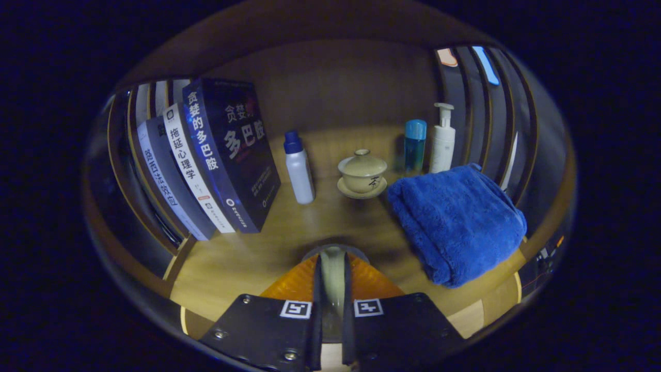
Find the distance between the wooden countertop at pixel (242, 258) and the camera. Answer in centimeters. 20.1 centimeters.
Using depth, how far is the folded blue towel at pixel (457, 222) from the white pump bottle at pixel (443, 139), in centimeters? 19.9 centimeters.
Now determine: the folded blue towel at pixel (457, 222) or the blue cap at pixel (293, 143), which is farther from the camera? The blue cap.
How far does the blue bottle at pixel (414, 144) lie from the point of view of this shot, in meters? 0.257 meters.
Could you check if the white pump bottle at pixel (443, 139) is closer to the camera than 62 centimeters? Yes.
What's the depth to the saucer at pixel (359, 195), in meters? 0.282 meters.
